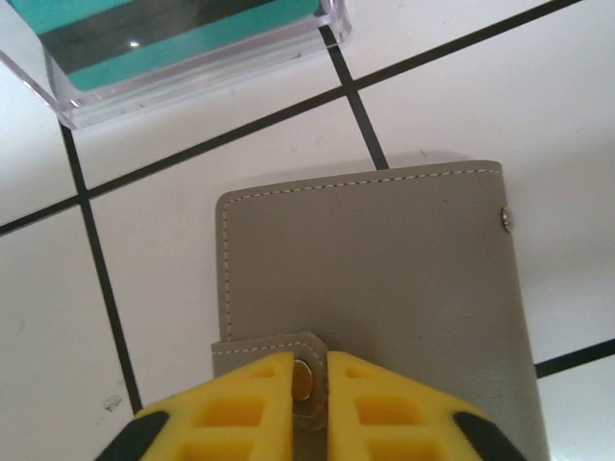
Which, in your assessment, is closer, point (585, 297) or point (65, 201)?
point (585, 297)

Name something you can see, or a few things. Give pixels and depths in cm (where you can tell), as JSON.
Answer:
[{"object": "card holder", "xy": [384, 259], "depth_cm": 9.8}, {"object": "clear case", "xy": [192, 67]}]

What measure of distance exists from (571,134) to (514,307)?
58mm

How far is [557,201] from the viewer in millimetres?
110

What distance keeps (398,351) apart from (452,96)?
8.0 centimetres

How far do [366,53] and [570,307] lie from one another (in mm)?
99

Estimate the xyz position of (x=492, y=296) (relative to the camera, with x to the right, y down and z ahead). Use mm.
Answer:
(46, 16, 94)

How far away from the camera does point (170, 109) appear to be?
132 millimetres

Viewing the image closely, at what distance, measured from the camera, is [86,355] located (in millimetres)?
125

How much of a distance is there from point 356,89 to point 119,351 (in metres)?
0.12

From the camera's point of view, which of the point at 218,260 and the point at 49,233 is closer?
the point at 218,260

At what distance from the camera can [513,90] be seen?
0.12m

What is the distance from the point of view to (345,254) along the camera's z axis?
0.328 ft

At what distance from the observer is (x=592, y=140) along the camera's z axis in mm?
111

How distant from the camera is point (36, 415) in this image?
0.410 ft

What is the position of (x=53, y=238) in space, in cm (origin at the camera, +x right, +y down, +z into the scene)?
(-8.9, 0.2, 13.2)

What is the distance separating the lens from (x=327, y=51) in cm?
12.7
